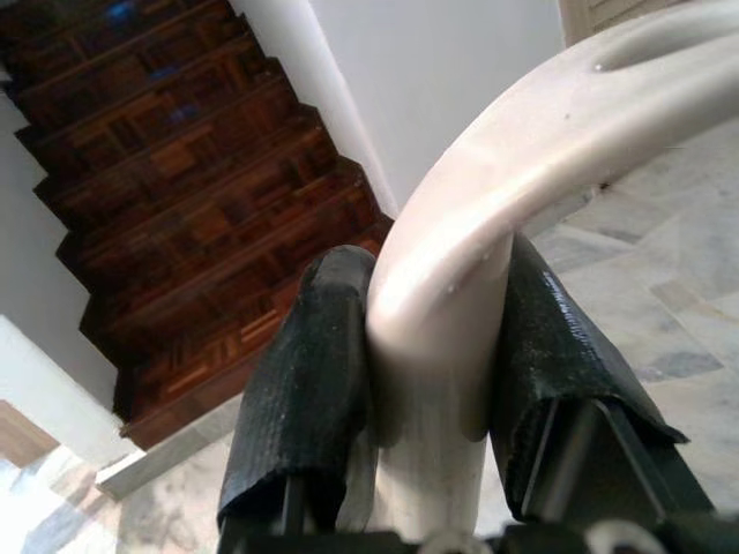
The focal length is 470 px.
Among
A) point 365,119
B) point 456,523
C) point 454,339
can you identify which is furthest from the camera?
point 365,119

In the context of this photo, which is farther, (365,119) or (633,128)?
(365,119)

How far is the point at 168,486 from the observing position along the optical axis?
3.794ft

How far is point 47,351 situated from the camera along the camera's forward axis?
1.03 meters

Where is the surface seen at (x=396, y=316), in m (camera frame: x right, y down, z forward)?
(0.004, 0.006, 0.062)

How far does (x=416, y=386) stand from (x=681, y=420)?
3.154 feet

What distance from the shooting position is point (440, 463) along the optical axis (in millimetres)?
79

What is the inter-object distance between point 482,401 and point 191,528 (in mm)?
1167

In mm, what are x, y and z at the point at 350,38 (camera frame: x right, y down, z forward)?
(-41, -484, 987)

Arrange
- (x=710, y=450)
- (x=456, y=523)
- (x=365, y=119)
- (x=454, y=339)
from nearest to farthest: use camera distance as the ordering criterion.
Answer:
(x=454, y=339)
(x=456, y=523)
(x=710, y=450)
(x=365, y=119)

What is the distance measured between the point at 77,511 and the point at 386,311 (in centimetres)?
153.6

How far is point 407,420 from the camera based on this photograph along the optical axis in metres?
0.07

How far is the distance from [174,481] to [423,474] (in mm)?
1282

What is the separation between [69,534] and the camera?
117.3cm

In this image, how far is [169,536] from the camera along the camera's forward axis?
1.03 metres

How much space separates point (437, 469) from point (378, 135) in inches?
41.76

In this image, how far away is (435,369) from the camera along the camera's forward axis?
0.07 m

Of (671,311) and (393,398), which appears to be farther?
(671,311)

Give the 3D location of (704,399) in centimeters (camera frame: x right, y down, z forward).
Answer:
(59.4, 23.5, 82.9)

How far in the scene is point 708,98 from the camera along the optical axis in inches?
2.80

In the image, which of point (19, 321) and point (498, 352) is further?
point (19, 321)

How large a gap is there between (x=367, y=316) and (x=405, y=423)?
0.02 meters

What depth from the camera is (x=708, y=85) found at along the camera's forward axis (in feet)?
0.23
